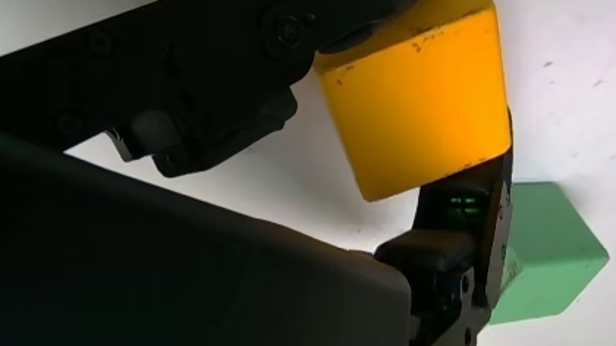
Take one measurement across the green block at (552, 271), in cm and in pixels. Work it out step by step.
Physical span ≈ 5.5 cm
Edges: (545, 315), (565, 197)
Apparent span = √((565 − 545)² + (315 − 197)²) = 120 px
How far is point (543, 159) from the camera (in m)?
0.27
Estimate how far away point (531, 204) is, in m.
0.26
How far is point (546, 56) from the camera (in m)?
0.22
